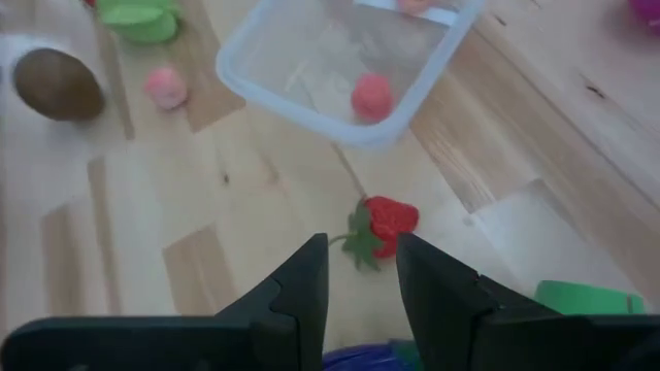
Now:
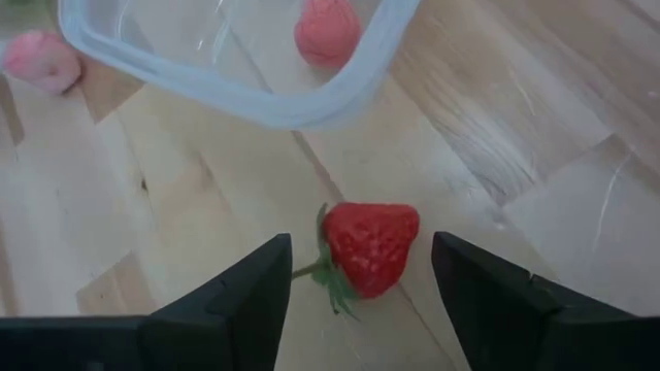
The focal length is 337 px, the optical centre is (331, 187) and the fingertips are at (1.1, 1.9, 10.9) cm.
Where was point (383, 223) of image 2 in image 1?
[397, 209]
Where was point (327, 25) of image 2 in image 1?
[373, 94]
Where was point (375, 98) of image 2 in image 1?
[398, 141]
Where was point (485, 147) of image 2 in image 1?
[462, 177]
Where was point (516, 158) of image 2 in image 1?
[481, 185]
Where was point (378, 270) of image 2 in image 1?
[394, 239]
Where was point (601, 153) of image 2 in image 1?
[532, 188]
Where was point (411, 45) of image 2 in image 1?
[423, 112]
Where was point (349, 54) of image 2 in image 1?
[384, 111]
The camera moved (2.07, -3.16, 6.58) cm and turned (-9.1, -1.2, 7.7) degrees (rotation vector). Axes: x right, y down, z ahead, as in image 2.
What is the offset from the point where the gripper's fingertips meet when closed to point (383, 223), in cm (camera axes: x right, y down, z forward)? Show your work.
In image 1: (397, 209)
Lens distortion: small
Without the rotation = (397, 209) rotated by (9.1, 1.2, -7.7) degrees = (403, 146)
Disparity in y = 146 − 223 = -77 px
Pixels from centre = 146 − 187 = -41 px
Depth = (focal length × move down − pixels from centre × move ahead) / disparity = (337 × (-3.16) − (-41) × 6.58) / (-77) = (-1064.92 − (-269.78)) / (-77) = -795.14 / (-77) = 10.3 cm
Right of the camera = (x − centre x) × depth / focal length = (383 − 331) × 10.3 / 337 = 1.6 cm
Down from the camera = (y − centre y) × depth / focal length = (223 − 187) × 10.3 / 337 = 1.1 cm
Offset = (right, down, depth) − fingertips = (1.6, 1.1, 10.3) − (1.1, 1.9, 10.9) = (0.5, -0.8, -0.6) cm
Between the fingers? yes
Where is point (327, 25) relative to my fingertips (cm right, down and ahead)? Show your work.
In image 1: (373, 94)
Lens distortion: small
Without the rotation = (373, 94) rotated by (9.1, 1.2, -7.7) degrees = (366, 27)
Disparity in x = 366 − 327 = 39 px
Pixels from centre = 366 − 331 = 35 px
Depth = (focal length × move right − pixels from centre × move ahead) / disparity = (337 × 2.07 − 35 × 6.58) / 39 = (697.59 − 230.3) / 39 = 467.29 / 39 = 12.0 cm
Right of the camera = (x − centre x) × depth / focal length = (327 − 331) × 12.0 / 337 = -0.1 cm
Down from the camera = (y − centre y) × depth / focal length = (25 − 187) × 12.0 / 337 = -5.8 cm
Offset = (right, down, depth) − fingertips = (-0.1, -5.8, 12.0) − (1.1, 1.9, 10.9) = (-1.2, -7.7, 1.1) cm
Between the fingers? no
